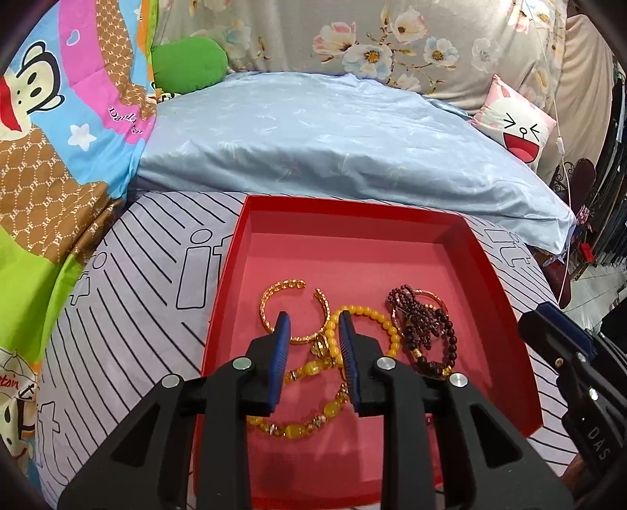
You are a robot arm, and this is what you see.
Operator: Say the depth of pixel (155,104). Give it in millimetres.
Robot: It's about 436 millimetres away.
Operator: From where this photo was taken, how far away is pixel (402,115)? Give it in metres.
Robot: It's 0.584 metres away.
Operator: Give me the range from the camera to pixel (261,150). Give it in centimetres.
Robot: Estimated at 33.0 centimetres.
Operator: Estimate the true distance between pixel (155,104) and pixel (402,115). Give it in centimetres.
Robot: 68.7 centimetres
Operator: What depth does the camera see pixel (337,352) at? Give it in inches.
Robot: 6.5 inches or so.
